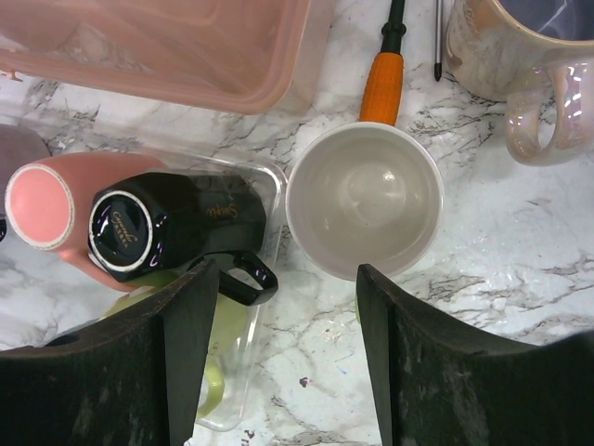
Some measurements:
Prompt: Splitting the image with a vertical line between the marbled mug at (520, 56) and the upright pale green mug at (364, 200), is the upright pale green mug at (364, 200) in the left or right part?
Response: Left

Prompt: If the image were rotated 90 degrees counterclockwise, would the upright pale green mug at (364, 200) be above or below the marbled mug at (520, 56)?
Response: Below

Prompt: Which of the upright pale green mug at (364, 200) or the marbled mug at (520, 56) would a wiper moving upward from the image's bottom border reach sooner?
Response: The upright pale green mug

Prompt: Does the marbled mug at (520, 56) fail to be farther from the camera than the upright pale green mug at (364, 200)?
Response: Yes

